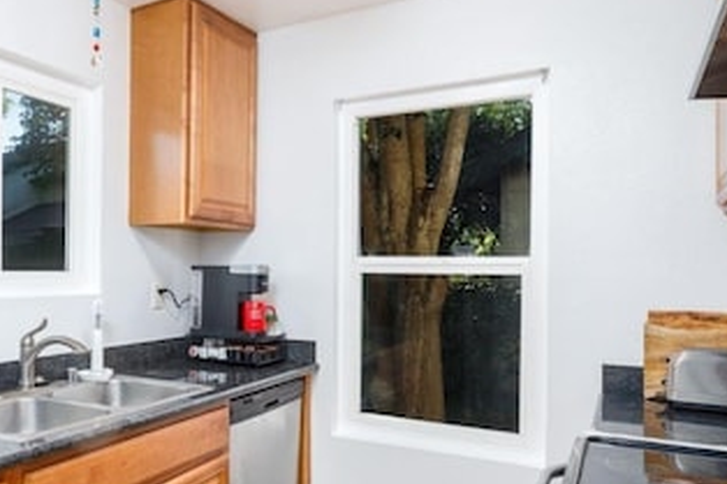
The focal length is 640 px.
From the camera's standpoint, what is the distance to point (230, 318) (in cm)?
272

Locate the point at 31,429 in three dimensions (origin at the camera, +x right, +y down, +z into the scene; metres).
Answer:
(-1.05, 0.59, 1.83)

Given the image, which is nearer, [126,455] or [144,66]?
[126,455]

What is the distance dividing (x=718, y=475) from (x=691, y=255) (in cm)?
108

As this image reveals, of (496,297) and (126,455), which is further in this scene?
(496,297)

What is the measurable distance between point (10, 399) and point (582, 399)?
194 centimetres

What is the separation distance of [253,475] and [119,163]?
4.47 ft

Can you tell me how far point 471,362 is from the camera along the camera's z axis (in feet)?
8.82

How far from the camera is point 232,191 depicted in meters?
2.73

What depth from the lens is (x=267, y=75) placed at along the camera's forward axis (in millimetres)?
2934

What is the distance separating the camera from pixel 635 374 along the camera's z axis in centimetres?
235

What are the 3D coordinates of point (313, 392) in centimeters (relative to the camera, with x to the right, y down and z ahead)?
(-23, 66, 278)

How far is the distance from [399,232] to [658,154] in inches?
37.7

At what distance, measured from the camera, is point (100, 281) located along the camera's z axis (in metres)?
2.38

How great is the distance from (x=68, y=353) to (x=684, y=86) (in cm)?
228

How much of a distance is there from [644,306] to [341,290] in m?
1.11

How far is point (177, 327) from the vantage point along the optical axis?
110 inches

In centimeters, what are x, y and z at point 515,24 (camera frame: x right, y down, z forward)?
(53, -79, 257)

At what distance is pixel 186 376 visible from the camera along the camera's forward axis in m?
2.35

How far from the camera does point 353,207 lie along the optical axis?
2855 millimetres

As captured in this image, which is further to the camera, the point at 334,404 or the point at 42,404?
the point at 334,404
